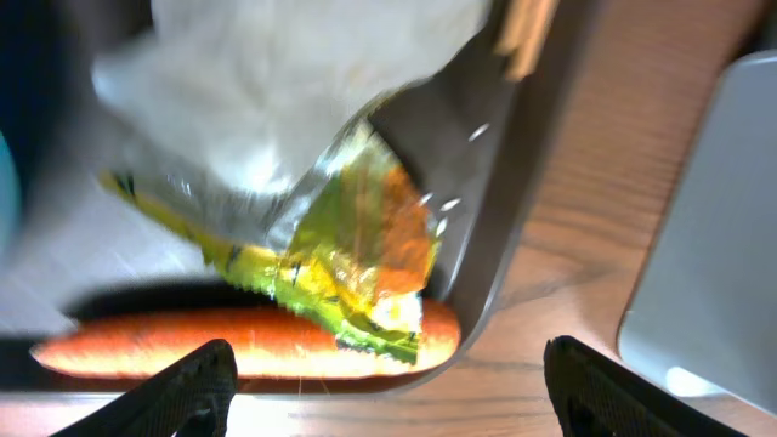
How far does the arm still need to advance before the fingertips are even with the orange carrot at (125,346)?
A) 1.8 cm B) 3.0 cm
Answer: A
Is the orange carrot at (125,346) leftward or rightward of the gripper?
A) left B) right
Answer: A
